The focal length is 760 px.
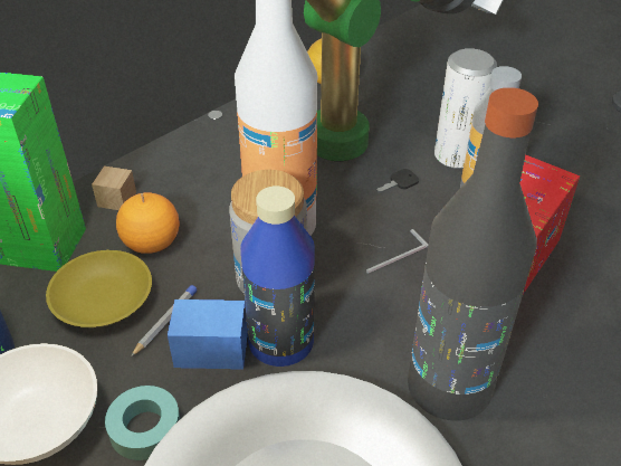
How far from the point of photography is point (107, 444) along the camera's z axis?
2.076 feet

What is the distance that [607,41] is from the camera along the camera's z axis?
1107 mm

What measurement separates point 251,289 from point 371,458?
0.17m

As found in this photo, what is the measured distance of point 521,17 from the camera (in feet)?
3.80

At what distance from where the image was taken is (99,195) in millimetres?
830

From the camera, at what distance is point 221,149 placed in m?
0.92

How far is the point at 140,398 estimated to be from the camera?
643mm

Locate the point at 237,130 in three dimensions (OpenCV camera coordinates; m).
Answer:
(-0.091, -0.128, 0.948)

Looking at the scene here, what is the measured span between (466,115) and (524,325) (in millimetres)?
249

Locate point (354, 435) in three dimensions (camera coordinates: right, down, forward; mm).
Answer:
(37, 168, 630)

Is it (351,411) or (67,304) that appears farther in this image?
(67,304)

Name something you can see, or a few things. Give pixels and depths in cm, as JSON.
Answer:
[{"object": "bottle", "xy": [278, 281], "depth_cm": 60.9}, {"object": "block", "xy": [208, 334], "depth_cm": 65.6}, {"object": "bowl", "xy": [98, 288], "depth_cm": 75.2}, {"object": "key", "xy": [401, 180], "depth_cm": 87.3}]

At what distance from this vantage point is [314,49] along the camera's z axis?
0.99 meters

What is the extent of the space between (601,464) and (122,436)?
393 mm

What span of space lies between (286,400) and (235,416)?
0.04m

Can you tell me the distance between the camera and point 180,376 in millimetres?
682

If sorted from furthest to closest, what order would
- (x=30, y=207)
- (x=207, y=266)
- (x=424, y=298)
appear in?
1. (x=207, y=266)
2. (x=30, y=207)
3. (x=424, y=298)
